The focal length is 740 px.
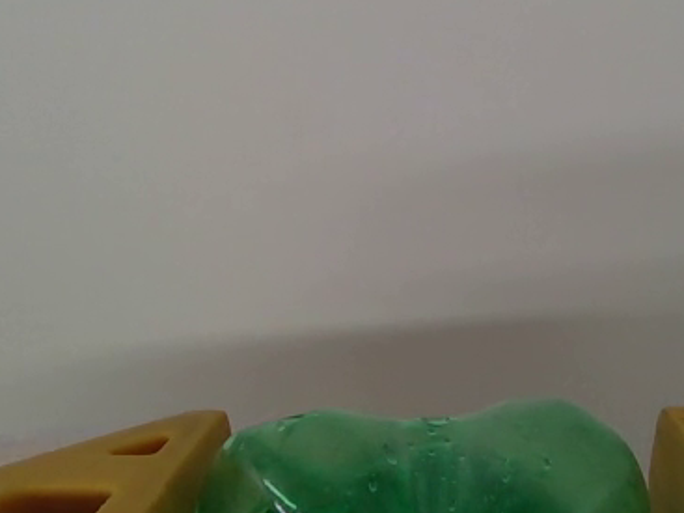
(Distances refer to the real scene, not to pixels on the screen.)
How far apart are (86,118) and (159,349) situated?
0.13 metres

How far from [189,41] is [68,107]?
2.54 inches

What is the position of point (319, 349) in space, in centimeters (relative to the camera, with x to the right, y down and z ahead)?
(-1.1, 4.8, 39.5)

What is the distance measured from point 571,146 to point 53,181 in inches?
9.37

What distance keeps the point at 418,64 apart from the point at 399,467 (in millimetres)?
243

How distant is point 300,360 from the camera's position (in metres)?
0.40

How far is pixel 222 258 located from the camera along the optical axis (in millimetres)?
369

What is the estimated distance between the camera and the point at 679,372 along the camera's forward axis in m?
0.38

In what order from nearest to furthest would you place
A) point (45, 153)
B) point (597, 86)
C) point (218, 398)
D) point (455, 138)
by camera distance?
point (597, 86) → point (455, 138) → point (45, 153) → point (218, 398)

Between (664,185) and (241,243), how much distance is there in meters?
0.20

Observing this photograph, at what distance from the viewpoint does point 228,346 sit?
0.40 metres

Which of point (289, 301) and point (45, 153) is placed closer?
point (45, 153)

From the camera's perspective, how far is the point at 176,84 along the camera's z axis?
32.1 centimetres

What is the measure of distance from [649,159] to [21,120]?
11.07 inches

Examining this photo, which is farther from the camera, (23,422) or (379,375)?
(23,422)

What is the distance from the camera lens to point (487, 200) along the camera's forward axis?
0.34 m

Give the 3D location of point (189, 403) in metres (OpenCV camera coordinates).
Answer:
(-0.082, 0.079, 0.425)

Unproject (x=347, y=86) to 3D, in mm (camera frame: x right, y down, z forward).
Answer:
(3, -73, 313)

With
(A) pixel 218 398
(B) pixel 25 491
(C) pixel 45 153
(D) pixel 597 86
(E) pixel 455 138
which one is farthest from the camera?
(A) pixel 218 398

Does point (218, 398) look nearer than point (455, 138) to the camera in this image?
No

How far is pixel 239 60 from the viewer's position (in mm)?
312

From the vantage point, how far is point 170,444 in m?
0.09

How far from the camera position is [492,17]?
0.947ft
